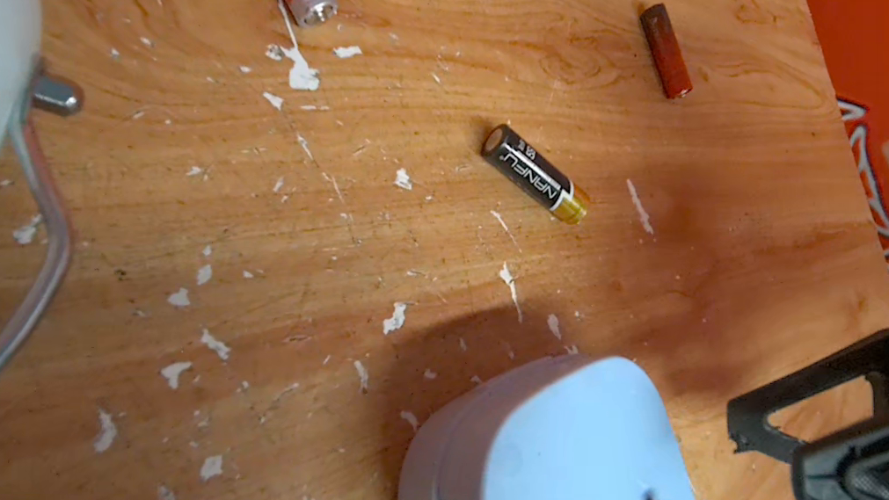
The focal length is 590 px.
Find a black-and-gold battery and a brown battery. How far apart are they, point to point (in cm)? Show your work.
Black-and-gold battery: at (505, 148), depth ≈ 21.7 cm
Brown battery: at (658, 24), depth ≈ 32.6 cm
Gap in the image plane ≈ 12.4 cm
Depth gap = 32.6 - 21.7 = 10.9 cm
Distance = sqrt(gap in the image plane^2 + depth gap^2) = sqrt(12.4^2 + 10.9^2) = 16.5 cm
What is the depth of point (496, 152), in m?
0.219
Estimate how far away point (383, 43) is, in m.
0.206
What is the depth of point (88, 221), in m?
0.135
